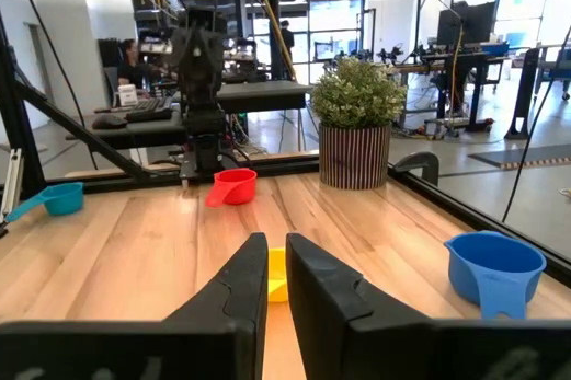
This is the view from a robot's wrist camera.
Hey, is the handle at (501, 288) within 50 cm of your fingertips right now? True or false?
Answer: true
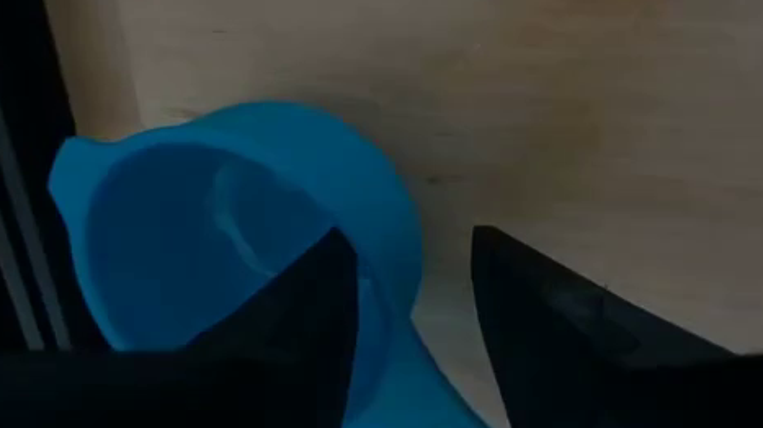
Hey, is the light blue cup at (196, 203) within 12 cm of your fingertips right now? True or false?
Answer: true
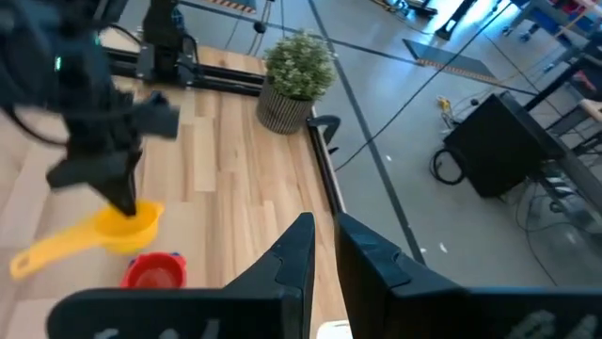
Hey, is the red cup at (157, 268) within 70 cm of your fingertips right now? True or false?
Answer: true
